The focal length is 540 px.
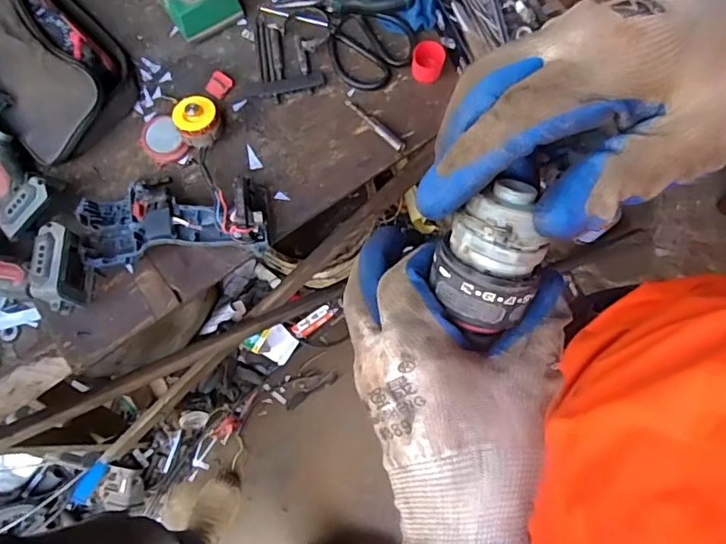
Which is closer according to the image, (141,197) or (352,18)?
(141,197)

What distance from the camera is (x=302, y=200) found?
59.6cm

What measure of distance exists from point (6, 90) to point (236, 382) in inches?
37.73

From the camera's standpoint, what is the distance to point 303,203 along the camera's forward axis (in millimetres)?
595

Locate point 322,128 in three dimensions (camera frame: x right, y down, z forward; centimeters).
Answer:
(-4.6, -16.5, 61.9)

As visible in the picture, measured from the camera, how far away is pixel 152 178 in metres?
0.587

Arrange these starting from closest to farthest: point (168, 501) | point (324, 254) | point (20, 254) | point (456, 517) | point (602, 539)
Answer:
point (456, 517)
point (602, 539)
point (20, 254)
point (324, 254)
point (168, 501)

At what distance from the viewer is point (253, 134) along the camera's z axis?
24.00 inches

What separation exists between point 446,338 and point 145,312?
42.0 centimetres

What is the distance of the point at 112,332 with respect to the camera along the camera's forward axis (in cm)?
54.7

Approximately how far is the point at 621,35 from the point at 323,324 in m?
1.305

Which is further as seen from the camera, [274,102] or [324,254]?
[324,254]

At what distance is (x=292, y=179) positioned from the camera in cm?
59.8

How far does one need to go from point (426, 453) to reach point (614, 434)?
175 millimetres

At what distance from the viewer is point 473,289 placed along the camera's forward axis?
0.749 ft

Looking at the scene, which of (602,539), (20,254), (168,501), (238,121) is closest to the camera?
(602,539)

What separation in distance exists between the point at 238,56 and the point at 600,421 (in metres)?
0.540

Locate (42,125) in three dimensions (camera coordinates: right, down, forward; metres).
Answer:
(-0.331, -0.152, 0.557)

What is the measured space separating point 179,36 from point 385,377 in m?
0.563

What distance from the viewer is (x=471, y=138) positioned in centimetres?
21.2

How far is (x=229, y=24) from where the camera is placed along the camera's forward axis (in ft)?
2.065

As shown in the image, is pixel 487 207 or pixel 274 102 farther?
pixel 274 102

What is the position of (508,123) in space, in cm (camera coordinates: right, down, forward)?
(5.5, -5.6, 20.2)
